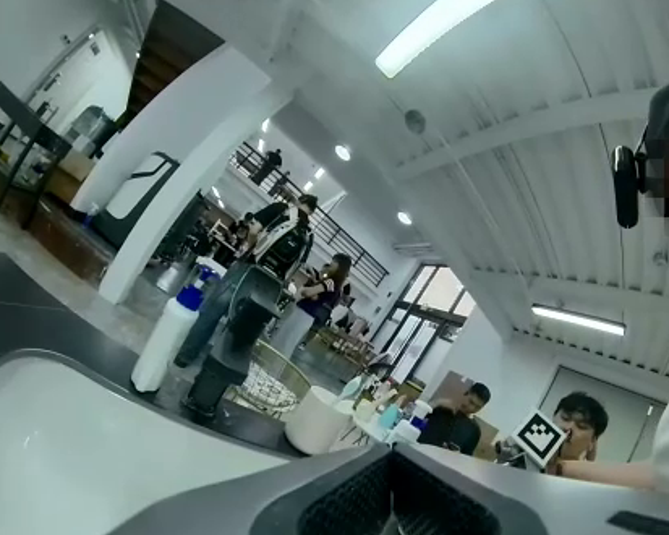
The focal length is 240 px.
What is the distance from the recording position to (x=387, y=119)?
7.565 feet

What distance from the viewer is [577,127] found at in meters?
1.066

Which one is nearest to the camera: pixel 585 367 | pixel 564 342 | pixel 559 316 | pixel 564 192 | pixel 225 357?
pixel 225 357

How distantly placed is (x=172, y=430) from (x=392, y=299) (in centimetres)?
494.8

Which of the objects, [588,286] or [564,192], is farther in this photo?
[588,286]

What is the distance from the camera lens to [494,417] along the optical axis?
9.806ft

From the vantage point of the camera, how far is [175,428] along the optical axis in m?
0.235

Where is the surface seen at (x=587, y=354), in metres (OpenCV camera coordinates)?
(3.887, 1.167, 2.388)

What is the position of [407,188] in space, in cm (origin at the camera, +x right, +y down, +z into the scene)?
(82.0, -94.6, 280.1)

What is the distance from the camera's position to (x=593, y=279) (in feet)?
5.593

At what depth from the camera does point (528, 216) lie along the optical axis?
1.924 m

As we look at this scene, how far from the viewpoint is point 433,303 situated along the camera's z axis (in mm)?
4558

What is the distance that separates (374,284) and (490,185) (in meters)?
3.183

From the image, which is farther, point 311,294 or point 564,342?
point 564,342

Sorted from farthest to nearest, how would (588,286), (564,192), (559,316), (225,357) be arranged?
(559,316) → (588,286) → (564,192) → (225,357)

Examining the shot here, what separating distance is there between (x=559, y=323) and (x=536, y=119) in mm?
3020

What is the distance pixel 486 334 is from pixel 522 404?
1.503 metres

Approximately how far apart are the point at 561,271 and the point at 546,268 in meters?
0.178

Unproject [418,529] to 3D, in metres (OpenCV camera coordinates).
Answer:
(0.027, 0.098, 0.056)

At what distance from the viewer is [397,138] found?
2.435 m

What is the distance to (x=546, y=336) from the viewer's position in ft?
10.163

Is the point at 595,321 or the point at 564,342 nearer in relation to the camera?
the point at 595,321

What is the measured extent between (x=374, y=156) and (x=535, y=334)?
3928 mm
